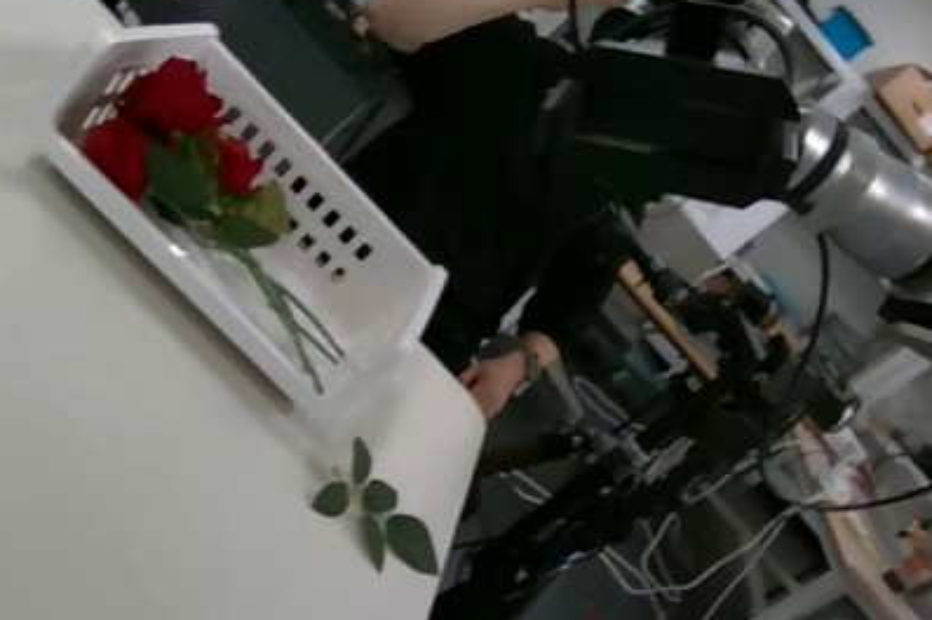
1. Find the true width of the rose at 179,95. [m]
about 0.064 metres
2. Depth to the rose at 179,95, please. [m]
about 0.778 metres
